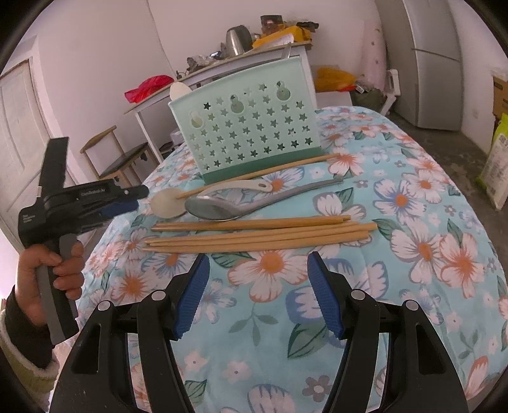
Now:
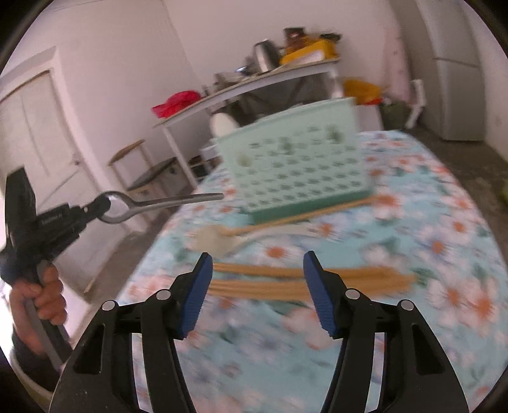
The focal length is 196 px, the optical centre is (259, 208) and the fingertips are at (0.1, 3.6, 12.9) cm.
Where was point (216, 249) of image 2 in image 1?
[169, 211]
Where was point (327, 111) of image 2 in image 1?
[277, 69]
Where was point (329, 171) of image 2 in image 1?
[280, 128]
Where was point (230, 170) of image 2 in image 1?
[183, 132]
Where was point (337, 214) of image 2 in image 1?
[289, 170]
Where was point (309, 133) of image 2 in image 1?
[260, 91]
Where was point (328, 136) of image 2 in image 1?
[278, 93]
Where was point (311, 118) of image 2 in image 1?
[262, 76]
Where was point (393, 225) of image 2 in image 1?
[349, 179]
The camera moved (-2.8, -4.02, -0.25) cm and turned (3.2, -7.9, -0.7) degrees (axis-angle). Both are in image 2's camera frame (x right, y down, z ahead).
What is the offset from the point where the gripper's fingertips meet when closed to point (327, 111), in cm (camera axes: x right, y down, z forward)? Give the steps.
In image 1: (277, 69)
Lens distortion: too large to triangulate
Depth by eye ≈ 18.7 cm
Right of the camera ≈ 7.4 cm
Down from the camera ≈ -10.6 cm
Offset = (right, down, depth) − fingertips = (7.4, -10.6, 18.7) − (0.1, 3.6, 12.9) = (7.3, -14.2, 5.8) cm
Between the fingers? no
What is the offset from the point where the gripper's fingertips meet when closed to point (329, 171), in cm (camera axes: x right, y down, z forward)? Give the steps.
In image 1: (280, 128)
Lens distortion: too large to triangulate
Depth by eye ≈ 22.5 cm
Right of the camera ≈ 8.5 cm
Down from the camera ≈ -4.6 cm
Offset = (right, down, depth) − fingertips = (8.5, -4.6, 22.5) − (0.1, 3.6, 12.9) = (8.4, -8.2, 9.6) cm
Between the fingers? no
